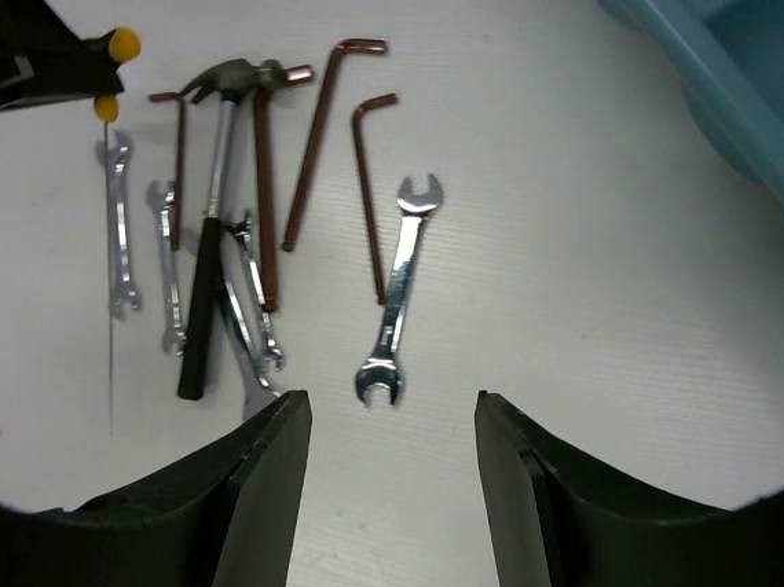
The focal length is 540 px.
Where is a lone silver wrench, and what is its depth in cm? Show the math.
Pixel: (398, 290)
Endpoints: (378, 385), (419, 194)
Apparent size = √((419 - 378)² + (385 - 194)²) = 195 px
Real size ≈ 12.8 cm
Distance from the camera = focal length · real size / apparent size = 540 · 12.8 / 195 = 35.4 cm
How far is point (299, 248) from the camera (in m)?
0.38
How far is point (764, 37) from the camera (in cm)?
29.9
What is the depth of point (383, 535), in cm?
34.3
